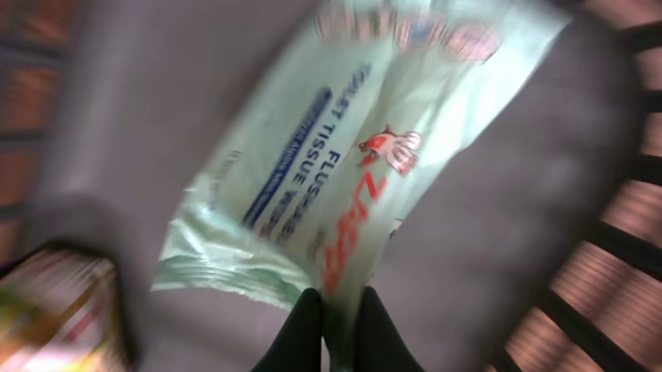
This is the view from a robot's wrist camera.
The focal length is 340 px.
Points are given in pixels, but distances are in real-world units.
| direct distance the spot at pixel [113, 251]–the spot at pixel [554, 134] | 22.4 cm. |
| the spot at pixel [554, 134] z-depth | 14.9 cm. |
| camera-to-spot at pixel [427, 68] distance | 13.4 cm. |
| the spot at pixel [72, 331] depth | 14.6 cm. |
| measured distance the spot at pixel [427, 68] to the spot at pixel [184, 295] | 16.4 cm. |
